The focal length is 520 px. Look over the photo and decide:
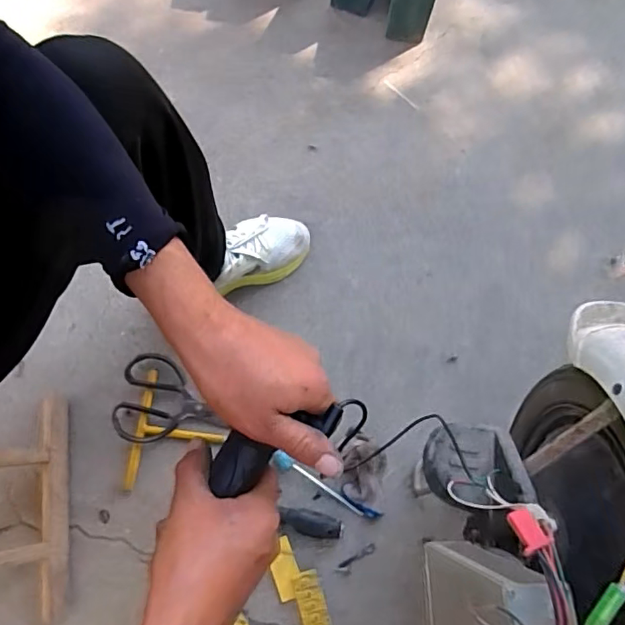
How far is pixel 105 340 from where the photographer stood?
0.799 meters

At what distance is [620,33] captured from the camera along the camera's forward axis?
3.452 ft

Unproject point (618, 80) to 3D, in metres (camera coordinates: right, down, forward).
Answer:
(0.566, -0.436, 1.013)

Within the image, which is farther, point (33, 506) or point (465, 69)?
point (465, 69)

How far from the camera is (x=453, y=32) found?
1050 millimetres

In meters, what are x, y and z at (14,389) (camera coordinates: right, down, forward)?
(-0.468, 0.120, 0.775)

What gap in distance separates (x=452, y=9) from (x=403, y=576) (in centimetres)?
103.7

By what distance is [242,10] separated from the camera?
100.7cm

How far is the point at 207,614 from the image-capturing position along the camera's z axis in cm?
29.2

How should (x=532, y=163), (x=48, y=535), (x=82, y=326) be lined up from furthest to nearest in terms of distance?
(x=532, y=163) → (x=82, y=326) → (x=48, y=535)

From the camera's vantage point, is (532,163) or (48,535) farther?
(532,163)

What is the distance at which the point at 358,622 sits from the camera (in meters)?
0.720

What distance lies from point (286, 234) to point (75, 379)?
1.335 ft

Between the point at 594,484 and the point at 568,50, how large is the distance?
88.7cm

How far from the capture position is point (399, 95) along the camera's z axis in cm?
98.6

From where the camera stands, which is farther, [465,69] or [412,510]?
[465,69]

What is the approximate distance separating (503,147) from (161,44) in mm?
680

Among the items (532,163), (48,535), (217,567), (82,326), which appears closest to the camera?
(217,567)

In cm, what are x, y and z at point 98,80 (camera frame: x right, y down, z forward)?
(-17.1, -18.5, 39.0)

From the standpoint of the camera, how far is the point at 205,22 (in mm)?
1000

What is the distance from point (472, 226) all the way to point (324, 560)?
23.11 inches

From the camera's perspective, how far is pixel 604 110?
3.246ft

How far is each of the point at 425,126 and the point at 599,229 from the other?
1.127 feet
